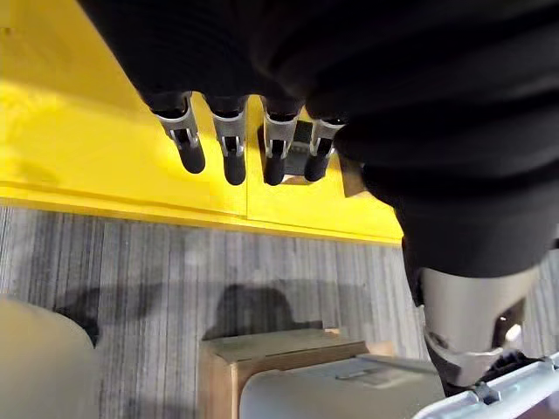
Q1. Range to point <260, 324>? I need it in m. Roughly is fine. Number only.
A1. 0.63

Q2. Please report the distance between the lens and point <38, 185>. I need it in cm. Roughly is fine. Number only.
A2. 32

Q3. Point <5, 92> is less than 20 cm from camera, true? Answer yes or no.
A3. no

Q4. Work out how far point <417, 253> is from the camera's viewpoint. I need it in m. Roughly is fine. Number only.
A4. 0.08

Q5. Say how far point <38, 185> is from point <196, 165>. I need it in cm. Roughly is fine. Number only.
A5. 28

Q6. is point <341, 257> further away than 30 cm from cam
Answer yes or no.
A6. yes

